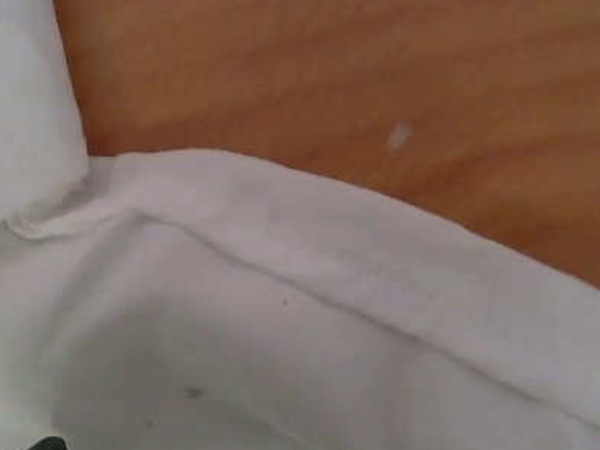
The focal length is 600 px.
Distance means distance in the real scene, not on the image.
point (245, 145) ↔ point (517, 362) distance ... 0.053 m.
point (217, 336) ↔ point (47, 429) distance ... 0.031 m.
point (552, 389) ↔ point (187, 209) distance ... 0.058 m.
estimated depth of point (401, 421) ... 0.085 m.
